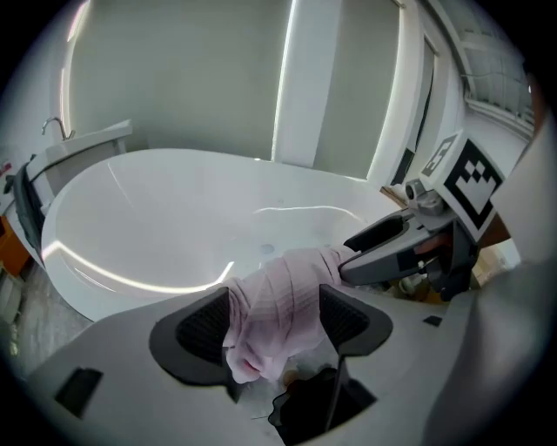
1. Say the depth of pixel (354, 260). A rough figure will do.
Around 0.12m
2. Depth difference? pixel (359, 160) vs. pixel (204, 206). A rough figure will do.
Around 0.39m
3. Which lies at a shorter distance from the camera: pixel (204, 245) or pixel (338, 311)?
Pixel (338, 311)
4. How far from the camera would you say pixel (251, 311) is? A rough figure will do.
Around 0.09m
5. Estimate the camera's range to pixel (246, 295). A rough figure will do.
Around 0.09m
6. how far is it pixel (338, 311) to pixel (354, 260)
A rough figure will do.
Around 0.07m
